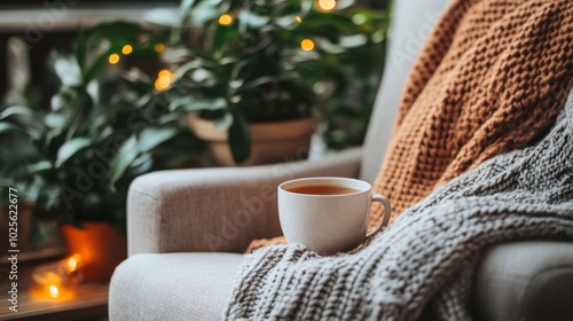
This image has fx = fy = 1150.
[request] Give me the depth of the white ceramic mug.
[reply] Depth: 126 cm.
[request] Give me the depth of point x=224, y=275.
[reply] Depth: 134 cm.
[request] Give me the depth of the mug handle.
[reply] Depth: 133 cm.
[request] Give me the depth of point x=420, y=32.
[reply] Depth: 163 cm.
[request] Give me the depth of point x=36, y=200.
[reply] Depth: 168 cm.
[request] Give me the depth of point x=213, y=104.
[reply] Depth: 168 cm.
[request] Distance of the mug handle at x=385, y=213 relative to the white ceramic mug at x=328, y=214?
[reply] Roughly 9 cm in a straight line.
